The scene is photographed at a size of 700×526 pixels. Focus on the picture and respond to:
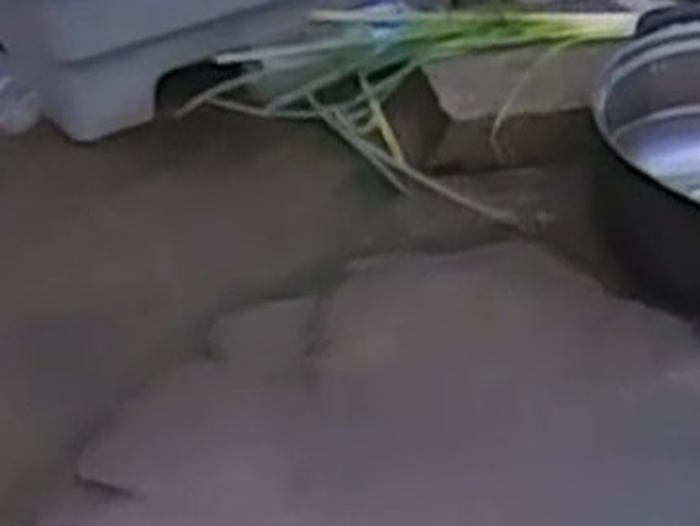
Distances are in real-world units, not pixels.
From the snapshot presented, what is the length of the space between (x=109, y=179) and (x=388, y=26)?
0.31 metres

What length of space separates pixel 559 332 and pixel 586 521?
0.731 feet

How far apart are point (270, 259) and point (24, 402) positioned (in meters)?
0.24

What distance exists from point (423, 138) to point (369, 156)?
56 mm

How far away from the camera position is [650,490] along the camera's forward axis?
106.9 cm

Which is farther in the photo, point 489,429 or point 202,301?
point 202,301

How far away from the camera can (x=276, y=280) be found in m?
1.27

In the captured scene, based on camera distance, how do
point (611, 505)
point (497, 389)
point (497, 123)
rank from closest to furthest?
point (611, 505)
point (497, 389)
point (497, 123)

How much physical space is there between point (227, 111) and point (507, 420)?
443mm

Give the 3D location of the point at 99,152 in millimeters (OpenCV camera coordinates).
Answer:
(-232, -102, 1395)

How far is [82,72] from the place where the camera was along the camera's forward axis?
4.435 feet

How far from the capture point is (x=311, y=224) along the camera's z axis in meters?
1.31

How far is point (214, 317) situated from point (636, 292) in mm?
352

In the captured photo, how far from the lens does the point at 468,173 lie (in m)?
1.41

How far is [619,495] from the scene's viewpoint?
1.06m

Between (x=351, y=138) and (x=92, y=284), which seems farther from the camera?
(x=351, y=138)

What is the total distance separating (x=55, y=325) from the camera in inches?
47.68

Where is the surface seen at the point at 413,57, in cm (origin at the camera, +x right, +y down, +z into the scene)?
(6.2, -19.8, 145.0)

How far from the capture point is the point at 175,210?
51.92 inches

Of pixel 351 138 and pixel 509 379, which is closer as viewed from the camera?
pixel 509 379

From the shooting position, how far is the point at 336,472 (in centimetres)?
107.6

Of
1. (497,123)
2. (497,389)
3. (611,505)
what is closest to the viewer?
(611,505)

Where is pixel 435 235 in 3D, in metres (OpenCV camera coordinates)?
(0.075, -0.024, 1.322)
